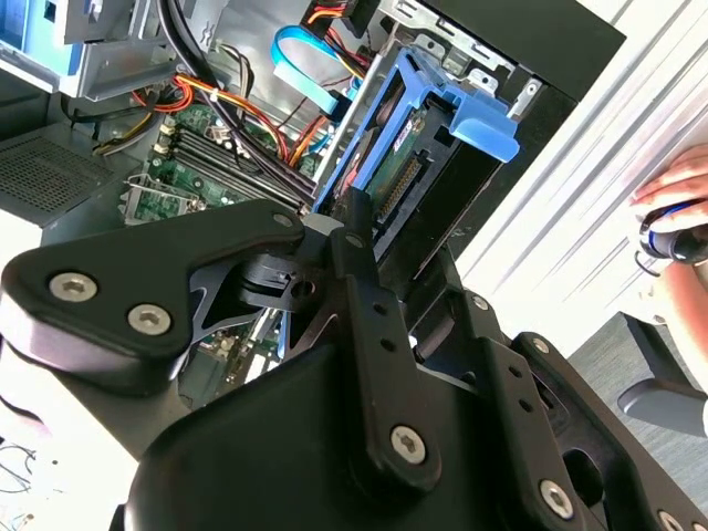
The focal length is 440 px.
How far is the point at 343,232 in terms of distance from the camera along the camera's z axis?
0.394 ft

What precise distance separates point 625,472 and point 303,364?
0.069 metres

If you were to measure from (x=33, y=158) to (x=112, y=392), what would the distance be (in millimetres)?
389

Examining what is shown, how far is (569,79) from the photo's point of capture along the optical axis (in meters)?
0.223

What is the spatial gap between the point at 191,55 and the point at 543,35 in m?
0.223

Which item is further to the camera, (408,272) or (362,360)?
(408,272)

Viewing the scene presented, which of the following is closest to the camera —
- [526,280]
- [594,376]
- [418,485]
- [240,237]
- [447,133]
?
[418,485]

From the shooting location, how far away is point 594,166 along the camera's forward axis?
416 millimetres

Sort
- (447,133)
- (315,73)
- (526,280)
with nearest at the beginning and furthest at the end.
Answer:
(447,133), (315,73), (526,280)

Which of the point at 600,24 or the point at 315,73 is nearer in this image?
the point at 600,24

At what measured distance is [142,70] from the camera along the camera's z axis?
32.4cm

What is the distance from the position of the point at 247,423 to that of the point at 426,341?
0.076 metres

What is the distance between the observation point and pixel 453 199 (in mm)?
132

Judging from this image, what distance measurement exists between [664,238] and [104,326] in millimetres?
480

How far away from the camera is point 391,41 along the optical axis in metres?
0.249

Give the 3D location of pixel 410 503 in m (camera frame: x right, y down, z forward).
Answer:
(0.008, 0.035, 0.063)

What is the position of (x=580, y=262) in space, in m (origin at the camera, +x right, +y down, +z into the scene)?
(0.245, 0.000, 0.468)

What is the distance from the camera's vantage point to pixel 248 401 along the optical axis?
0.068 meters

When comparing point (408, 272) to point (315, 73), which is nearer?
point (408, 272)

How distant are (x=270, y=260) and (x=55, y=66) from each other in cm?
22.6

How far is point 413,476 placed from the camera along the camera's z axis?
2.41 inches

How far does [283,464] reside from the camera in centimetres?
6.2

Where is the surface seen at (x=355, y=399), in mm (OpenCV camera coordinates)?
(1, 23, 72)
